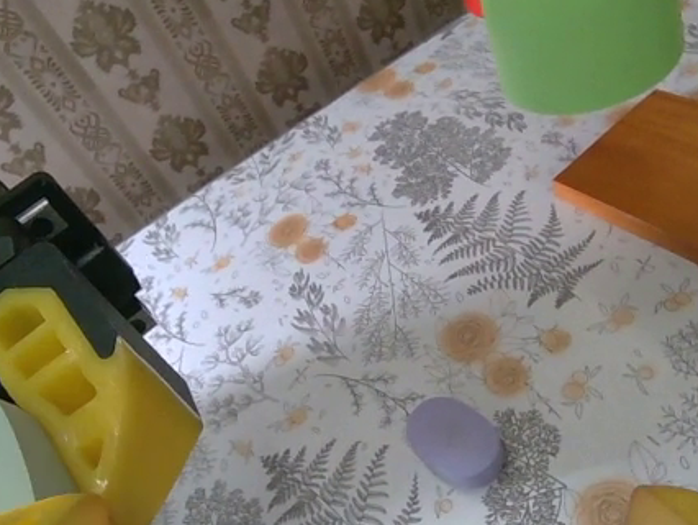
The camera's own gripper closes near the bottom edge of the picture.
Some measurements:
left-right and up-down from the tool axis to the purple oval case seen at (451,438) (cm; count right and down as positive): [5.3, 16.6]
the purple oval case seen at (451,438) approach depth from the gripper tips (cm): 22.3
